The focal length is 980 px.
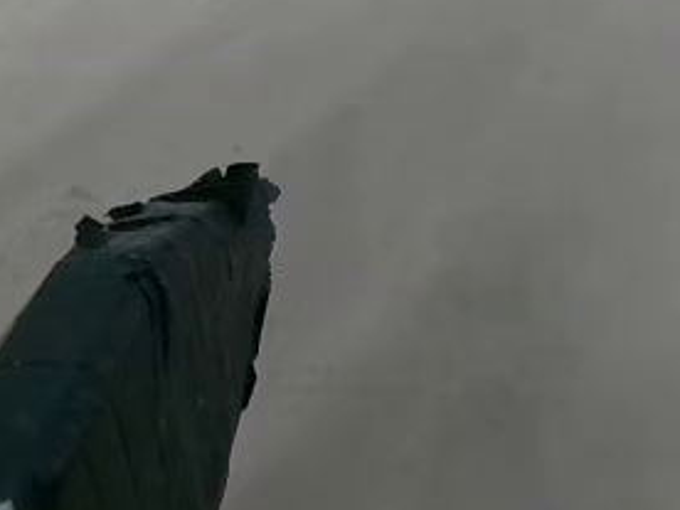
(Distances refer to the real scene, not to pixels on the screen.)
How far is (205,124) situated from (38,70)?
4.0 cm

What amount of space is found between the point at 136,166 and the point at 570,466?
8.8 centimetres

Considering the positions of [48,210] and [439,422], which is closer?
[439,422]

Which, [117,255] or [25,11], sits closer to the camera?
[117,255]

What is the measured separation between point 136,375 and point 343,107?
3.76 inches

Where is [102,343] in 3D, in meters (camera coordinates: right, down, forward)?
(-0.016, 0.006, 0.070)

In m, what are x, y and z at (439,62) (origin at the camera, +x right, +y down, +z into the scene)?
(0.017, -0.032, 0.161)

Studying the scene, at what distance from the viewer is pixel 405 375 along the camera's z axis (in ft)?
0.44

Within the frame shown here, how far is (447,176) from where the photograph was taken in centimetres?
14.8

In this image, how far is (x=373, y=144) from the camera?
0.15 metres

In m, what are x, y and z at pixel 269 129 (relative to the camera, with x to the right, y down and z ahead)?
(-0.011, -0.021, 0.163)

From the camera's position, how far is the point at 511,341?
5.21 inches

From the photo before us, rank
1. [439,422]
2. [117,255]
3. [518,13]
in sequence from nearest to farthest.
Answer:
[117,255]
[439,422]
[518,13]

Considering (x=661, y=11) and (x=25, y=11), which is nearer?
(x=661, y=11)

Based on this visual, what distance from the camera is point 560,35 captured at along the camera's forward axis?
0.16m

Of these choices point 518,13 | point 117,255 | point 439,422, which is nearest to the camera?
point 117,255

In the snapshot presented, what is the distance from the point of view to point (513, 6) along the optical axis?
16.4cm

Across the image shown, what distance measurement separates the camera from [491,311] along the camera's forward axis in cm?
13.5

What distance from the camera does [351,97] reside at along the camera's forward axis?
6.35 inches

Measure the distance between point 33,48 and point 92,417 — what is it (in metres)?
0.14

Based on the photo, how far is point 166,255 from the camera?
3.18 inches

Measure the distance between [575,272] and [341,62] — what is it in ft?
0.19
